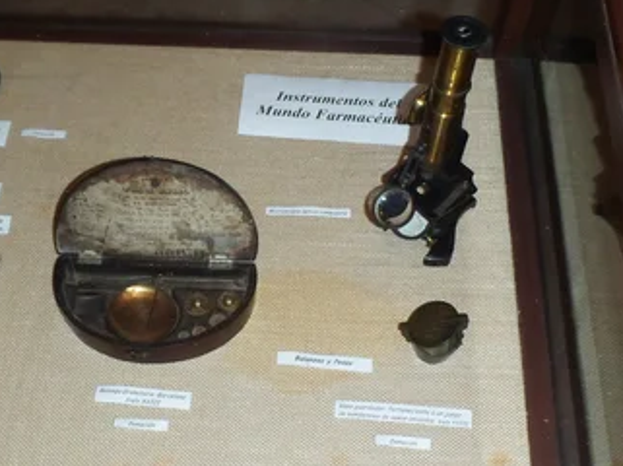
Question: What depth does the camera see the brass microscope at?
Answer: Depth: 1.21 meters.

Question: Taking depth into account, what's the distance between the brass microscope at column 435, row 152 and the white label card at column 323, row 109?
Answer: That's roughly 0.20 meters.

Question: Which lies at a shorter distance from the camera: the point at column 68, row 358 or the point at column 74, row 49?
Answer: the point at column 68, row 358

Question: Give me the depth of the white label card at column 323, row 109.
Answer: I'd say 1.37 meters.

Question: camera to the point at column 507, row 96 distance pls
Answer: Approximately 1.37 meters.

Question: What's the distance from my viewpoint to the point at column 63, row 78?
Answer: Roughly 1.41 meters.

